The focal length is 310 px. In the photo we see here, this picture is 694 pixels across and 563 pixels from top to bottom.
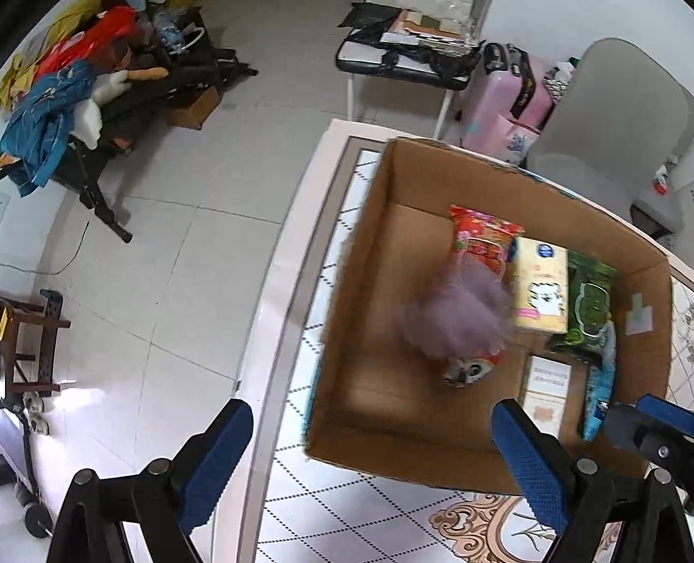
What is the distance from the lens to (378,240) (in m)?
0.326

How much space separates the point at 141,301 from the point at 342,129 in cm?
118.1

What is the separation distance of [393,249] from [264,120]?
51.33 inches

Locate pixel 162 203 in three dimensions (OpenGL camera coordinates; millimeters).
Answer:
(-867, 385, -1226)

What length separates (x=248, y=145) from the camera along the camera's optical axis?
4.150ft

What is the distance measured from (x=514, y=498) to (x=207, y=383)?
1063 millimetres

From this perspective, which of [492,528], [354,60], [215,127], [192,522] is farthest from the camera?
[215,127]

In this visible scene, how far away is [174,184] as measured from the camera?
124.5cm

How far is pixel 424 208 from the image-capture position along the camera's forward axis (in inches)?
12.94

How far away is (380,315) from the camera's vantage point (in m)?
0.308

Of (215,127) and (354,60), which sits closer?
(354,60)

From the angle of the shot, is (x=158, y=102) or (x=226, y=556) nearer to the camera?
(x=226, y=556)

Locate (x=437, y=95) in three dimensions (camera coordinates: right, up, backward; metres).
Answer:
(0.423, 0.948, -1.288)

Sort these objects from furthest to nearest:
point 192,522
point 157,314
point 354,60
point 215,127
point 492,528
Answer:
1. point 215,127
2. point 157,314
3. point 354,60
4. point 492,528
5. point 192,522

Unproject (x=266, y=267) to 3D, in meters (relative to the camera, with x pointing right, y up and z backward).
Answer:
(-0.298, 0.055, -1.117)

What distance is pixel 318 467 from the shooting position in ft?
0.923

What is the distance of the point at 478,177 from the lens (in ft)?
0.822

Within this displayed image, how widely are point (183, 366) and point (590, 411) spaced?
1229mm

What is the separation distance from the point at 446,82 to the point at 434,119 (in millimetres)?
468

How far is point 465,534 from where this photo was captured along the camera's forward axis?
24.9cm

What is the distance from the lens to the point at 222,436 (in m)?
0.083

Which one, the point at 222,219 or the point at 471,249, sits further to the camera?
the point at 222,219

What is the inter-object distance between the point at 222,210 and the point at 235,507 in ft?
3.751
